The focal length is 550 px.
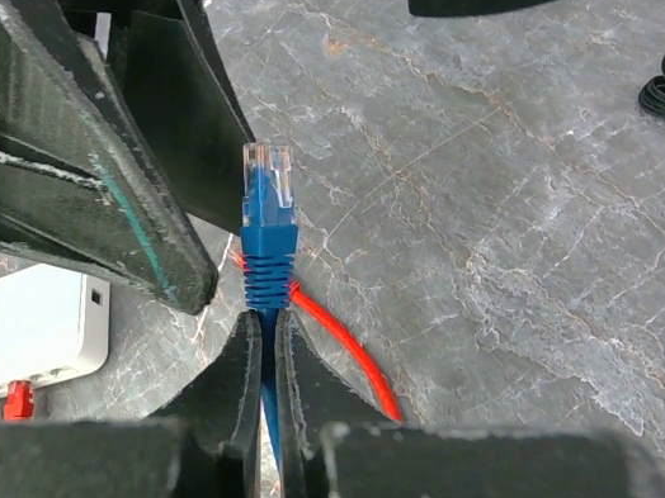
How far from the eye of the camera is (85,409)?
0.952ft

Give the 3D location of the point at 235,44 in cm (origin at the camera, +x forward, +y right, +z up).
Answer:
(37.8, -6.8, 14.2)

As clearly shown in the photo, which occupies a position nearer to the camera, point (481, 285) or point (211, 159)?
point (211, 159)

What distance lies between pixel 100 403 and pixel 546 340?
0.228 m

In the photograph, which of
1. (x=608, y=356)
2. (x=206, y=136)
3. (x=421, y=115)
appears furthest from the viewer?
(x=421, y=115)

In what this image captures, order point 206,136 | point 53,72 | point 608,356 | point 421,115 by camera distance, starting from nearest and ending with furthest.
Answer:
point 53,72
point 206,136
point 608,356
point 421,115

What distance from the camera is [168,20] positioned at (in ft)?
0.518

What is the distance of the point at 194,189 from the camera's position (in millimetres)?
173

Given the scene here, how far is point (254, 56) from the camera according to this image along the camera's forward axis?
0.367 m

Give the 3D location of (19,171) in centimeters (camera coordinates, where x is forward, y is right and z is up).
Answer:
(12.7, -7.7, 1.9)

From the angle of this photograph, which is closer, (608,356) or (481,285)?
(608,356)

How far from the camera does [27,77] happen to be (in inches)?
4.62

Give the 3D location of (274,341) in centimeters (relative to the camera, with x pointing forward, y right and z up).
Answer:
(12.0, -1.3, -2.0)

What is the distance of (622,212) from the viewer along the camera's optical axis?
0.256m

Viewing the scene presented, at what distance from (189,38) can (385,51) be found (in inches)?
7.88

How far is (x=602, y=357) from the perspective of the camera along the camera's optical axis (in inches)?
9.16

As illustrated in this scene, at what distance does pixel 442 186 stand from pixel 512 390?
10.5 centimetres

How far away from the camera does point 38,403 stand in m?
0.301

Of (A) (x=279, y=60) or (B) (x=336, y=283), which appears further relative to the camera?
(A) (x=279, y=60)

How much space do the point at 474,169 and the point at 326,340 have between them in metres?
0.114

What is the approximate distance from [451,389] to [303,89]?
20.0 cm

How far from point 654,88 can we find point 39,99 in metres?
0.258

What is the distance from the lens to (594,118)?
0.914ft
